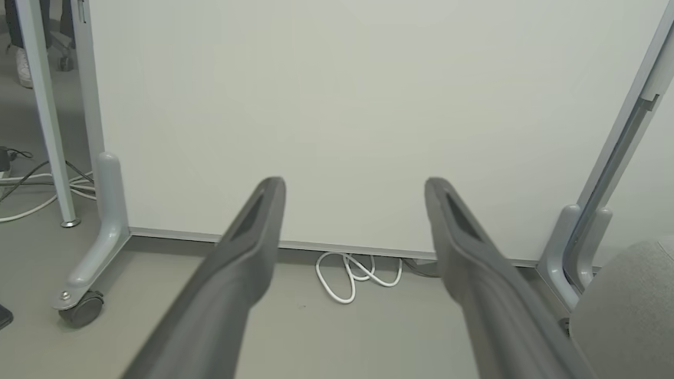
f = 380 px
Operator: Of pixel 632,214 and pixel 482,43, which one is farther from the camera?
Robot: pixel 632,214
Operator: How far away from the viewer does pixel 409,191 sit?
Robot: approx. 77.8 cm
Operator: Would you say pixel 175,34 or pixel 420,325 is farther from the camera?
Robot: pixel 420,325
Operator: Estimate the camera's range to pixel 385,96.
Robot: approx. 67.6 cm
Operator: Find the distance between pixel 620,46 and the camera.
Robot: approx. 62.0 cm
